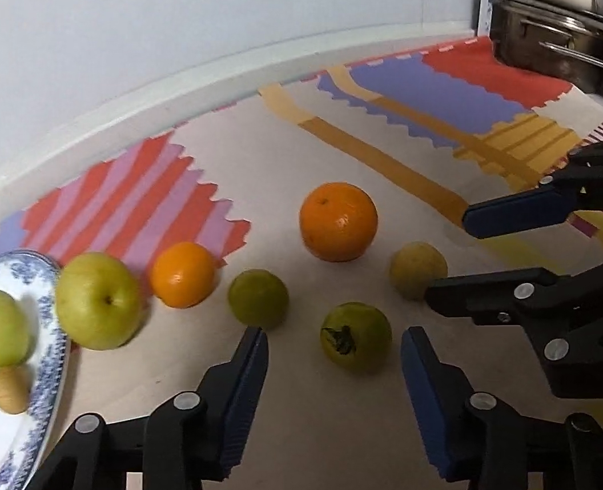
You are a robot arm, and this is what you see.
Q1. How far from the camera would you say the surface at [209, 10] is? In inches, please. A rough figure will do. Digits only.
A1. 11

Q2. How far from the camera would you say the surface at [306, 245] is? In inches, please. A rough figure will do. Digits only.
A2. 7

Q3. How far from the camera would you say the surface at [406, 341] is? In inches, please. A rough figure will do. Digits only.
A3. 4

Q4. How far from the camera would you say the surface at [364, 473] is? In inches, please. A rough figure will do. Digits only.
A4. 4

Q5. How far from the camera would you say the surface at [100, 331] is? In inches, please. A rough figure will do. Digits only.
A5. 6

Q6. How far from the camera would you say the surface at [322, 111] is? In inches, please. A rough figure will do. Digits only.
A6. 13

